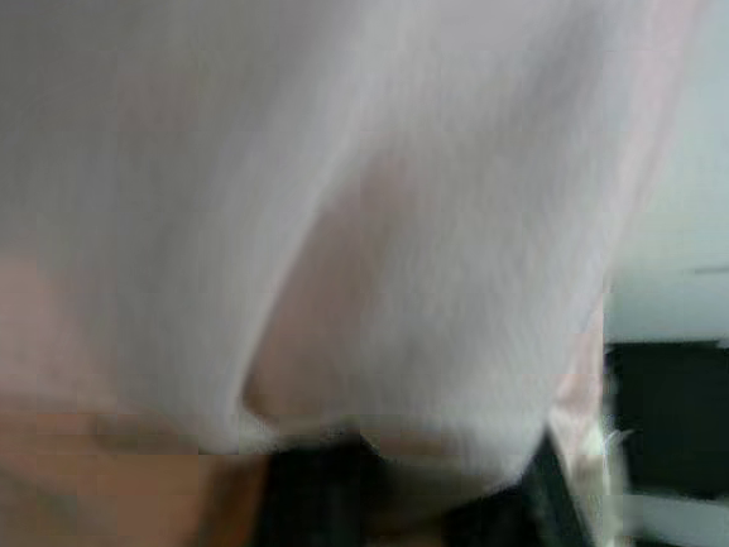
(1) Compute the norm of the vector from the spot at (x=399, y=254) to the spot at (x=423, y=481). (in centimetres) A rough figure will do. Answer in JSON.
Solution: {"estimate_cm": 3}
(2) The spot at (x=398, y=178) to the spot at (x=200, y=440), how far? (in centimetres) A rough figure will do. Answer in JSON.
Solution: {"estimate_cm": 4}
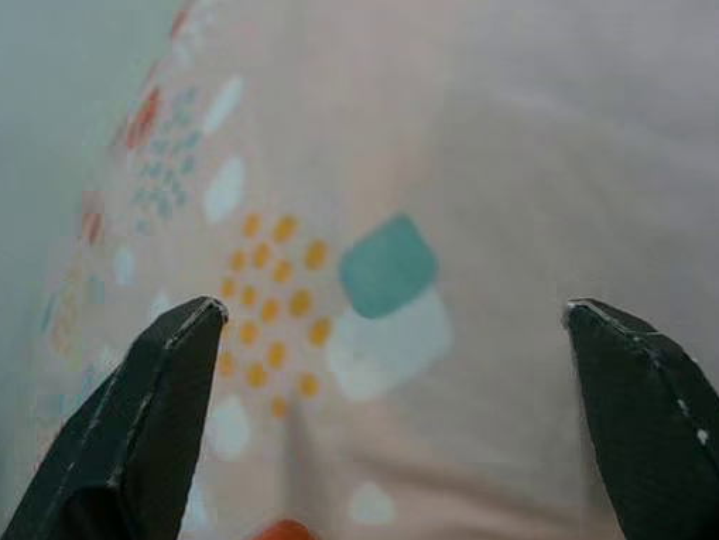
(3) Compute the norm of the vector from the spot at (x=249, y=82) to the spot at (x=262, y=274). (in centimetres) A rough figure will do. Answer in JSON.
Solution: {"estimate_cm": 9}
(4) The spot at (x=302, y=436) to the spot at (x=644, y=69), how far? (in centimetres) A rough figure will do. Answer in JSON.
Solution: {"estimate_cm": 12}
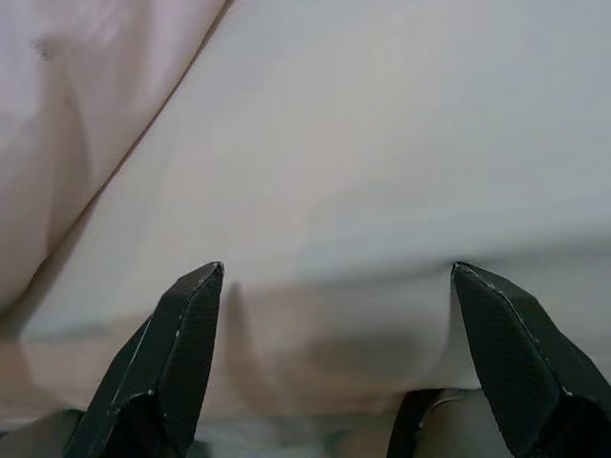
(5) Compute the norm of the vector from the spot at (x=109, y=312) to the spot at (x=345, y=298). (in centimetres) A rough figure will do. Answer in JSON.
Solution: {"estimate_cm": 11}
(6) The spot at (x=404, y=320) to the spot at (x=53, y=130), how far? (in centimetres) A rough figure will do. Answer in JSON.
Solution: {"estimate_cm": 18}
